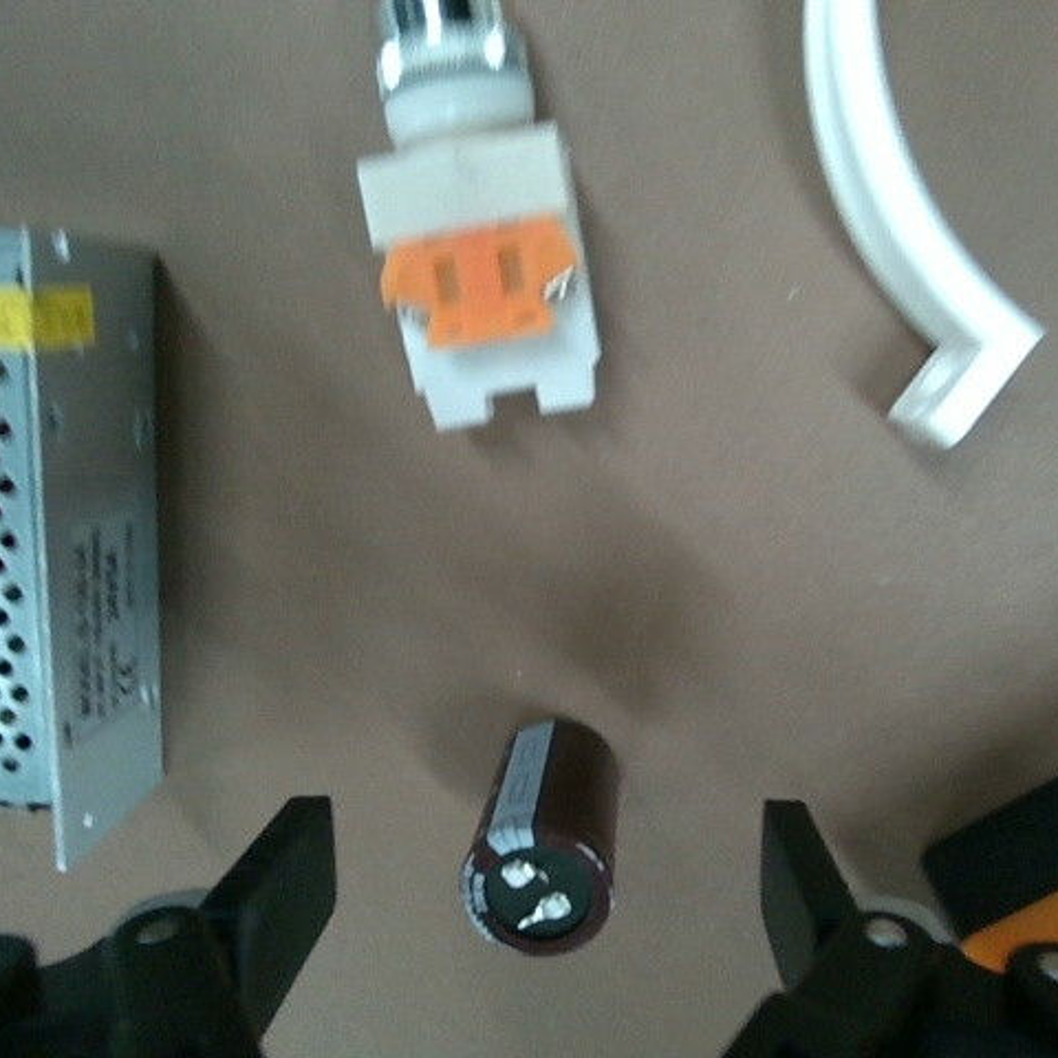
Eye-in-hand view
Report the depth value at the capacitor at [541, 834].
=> 15.9 cm
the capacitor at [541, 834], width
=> 2.7 cm
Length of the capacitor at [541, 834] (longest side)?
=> 5.1 cm
